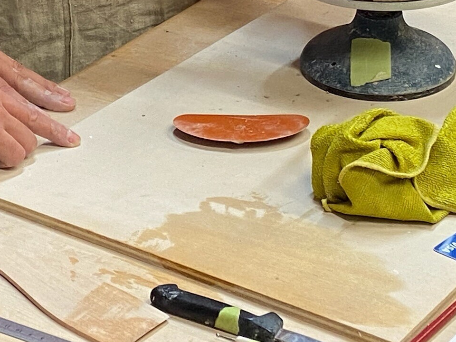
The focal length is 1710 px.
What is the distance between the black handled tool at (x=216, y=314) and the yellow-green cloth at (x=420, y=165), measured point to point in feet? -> 0.9
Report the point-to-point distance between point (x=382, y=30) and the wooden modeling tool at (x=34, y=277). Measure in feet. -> 1.8
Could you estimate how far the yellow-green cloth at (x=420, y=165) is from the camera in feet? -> 5.6
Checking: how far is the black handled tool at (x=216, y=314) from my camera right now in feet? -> 5.2
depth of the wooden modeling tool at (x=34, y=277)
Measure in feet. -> 5.4
